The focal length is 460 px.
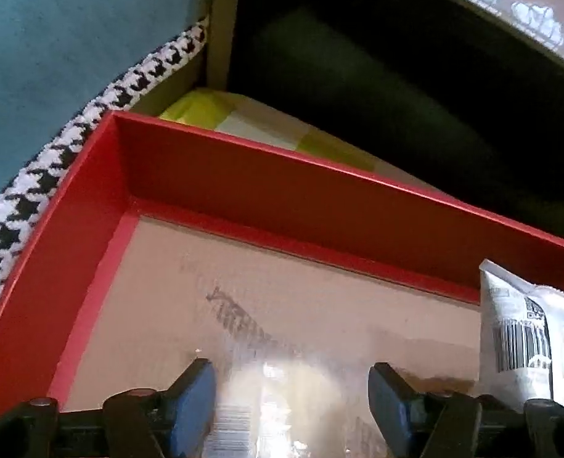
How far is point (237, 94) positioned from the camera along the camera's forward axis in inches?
13.51

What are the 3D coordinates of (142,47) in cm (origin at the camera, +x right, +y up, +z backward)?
(-7.8, 10.2, -23.5)

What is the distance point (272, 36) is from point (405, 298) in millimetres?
191

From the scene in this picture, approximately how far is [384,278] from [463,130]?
0.105m

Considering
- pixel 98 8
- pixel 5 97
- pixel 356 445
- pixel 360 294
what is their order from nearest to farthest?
pixel 5 97 → pixel 98 8 → pixel 356 445 → pixel 360 294

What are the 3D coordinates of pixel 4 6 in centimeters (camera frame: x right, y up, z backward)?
(-11.5, 9.5, -15.0)

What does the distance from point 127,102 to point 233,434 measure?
18.5 centimetres

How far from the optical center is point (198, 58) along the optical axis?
0.313 m

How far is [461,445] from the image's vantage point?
7.5cm

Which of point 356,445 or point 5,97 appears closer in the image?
point 5,97

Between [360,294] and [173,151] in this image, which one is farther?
[360,294]

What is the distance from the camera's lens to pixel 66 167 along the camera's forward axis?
0.660 feet

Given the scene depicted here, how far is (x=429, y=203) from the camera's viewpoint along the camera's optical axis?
0.220 m

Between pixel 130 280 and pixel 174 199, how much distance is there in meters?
0.052

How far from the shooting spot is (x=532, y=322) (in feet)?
0.517

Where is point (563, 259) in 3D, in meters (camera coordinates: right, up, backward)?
(0.157, -0.014, -0.223)

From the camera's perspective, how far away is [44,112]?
0.604 ft

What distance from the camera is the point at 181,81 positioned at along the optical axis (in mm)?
306

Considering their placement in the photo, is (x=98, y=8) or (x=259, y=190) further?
(x=259, y=190)

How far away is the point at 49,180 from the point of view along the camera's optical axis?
0.191 metres

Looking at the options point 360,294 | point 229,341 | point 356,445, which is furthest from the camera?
point 360,294

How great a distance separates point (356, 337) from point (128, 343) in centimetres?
12.2

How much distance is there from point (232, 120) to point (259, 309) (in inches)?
5.88
